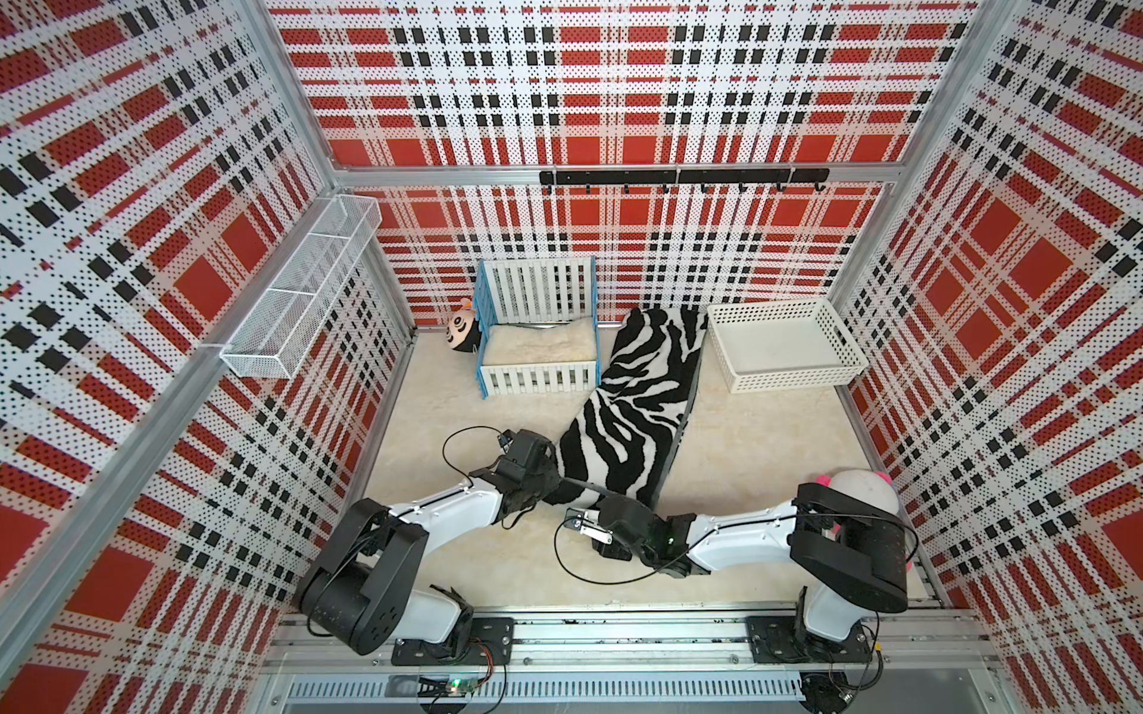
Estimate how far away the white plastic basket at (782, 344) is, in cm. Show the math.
Edge pixels: (712, 349), (853, 340)
Actual span ≈ 36.5 cm
Span in pixels = √((853 - 712)² + (349 - 340)²) = 141 px
Focal length ≈ 440 px
Distance = focal length · actual span / span in pixels = 440 · 36.5 / 141 = 113.9 cm
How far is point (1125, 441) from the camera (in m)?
0.55
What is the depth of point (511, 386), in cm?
106.8
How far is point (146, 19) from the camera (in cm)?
55.3
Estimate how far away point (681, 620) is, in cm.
78.7
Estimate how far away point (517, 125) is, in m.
0.86
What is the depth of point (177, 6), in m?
0.59
